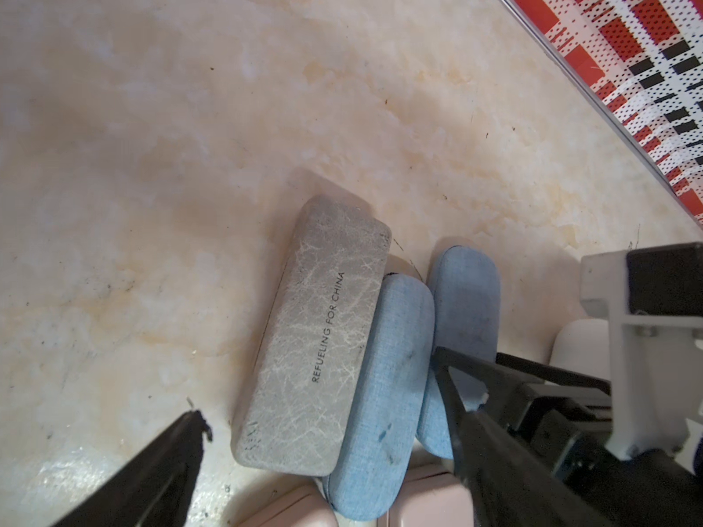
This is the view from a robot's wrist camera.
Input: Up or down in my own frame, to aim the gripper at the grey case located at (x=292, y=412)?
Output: down
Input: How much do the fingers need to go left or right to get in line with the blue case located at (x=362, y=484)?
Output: 2.2 cm right
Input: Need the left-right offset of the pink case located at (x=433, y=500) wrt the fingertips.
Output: 7.6 cm right
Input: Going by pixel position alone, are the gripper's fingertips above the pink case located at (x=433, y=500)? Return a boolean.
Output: true
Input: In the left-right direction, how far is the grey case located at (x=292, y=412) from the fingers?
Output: 2.1 cm left
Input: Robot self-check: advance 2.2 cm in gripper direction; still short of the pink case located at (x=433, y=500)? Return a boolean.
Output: true
